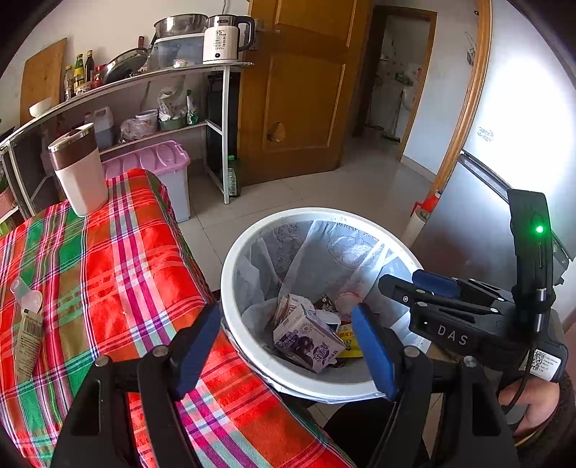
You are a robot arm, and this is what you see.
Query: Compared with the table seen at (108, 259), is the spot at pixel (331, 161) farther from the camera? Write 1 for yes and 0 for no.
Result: 1
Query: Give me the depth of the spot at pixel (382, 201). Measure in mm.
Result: 1401 millimeters.
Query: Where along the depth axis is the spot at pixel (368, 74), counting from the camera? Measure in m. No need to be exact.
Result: 1.97 meters.
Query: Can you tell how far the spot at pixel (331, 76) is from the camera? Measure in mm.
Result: 1010 millimeters.
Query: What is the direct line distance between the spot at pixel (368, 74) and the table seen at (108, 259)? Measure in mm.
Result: 3052 millimeters.
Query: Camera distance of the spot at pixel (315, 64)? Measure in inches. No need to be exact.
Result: 36 inches.
